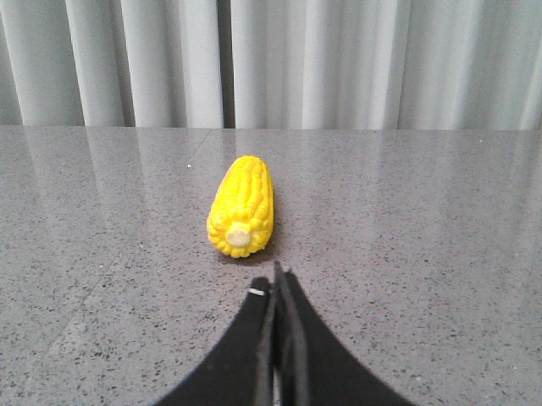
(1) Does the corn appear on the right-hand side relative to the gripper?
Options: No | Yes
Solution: No
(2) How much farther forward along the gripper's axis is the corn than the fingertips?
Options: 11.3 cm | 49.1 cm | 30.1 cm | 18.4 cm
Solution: 18.4 cm
